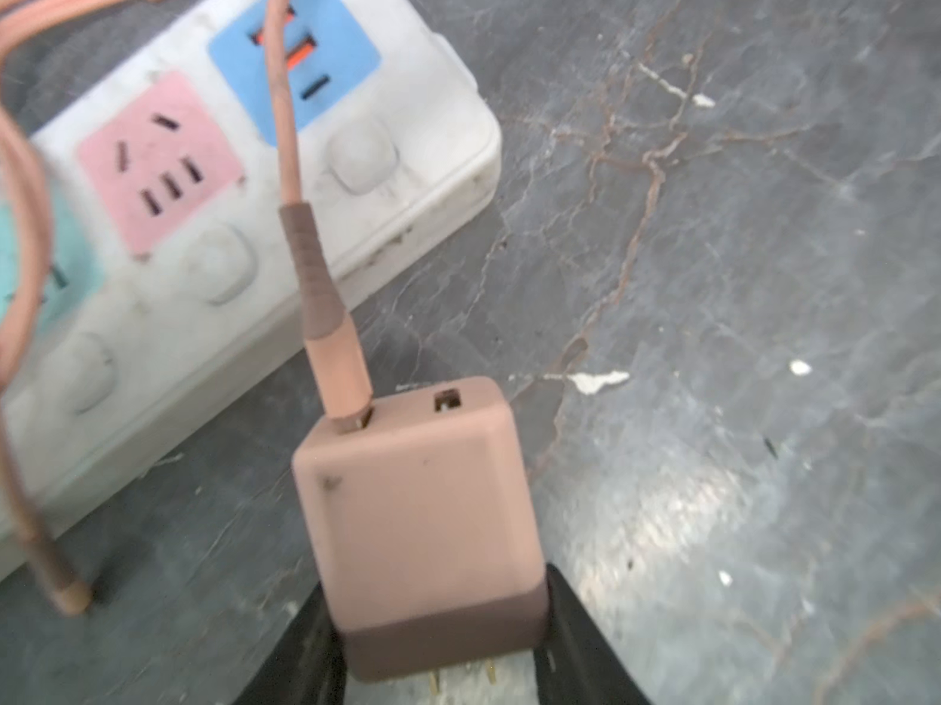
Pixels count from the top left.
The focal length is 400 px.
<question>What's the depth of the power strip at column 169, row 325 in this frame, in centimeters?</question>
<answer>Around 9.6 cm.</answer>
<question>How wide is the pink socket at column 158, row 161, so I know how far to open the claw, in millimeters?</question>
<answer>I'd estimate 34 mm.</answer>
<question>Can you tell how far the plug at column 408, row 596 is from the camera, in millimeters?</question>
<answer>Close to 69 mm.</answer>
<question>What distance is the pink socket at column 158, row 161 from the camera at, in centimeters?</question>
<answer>About 10.0 cm.</answer>
